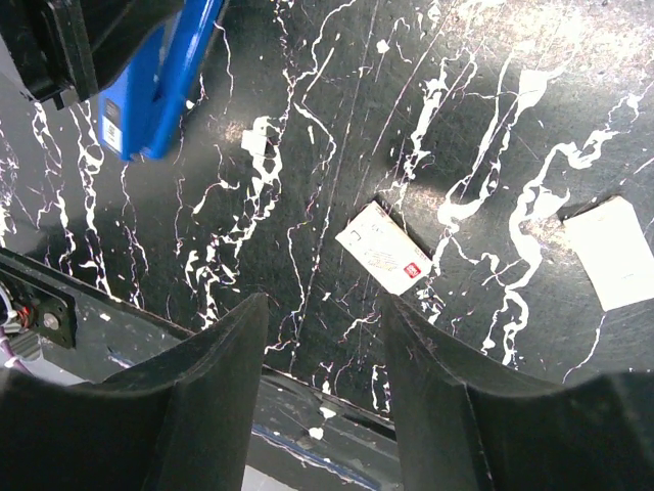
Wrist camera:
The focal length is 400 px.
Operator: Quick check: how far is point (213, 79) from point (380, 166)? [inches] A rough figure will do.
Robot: 5
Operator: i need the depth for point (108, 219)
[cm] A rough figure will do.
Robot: 34
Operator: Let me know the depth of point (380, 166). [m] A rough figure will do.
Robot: 0.24
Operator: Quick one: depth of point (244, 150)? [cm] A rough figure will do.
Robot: 27
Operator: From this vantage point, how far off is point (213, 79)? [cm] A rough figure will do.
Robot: 26
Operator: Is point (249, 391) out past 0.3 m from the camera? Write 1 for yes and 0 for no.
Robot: 0
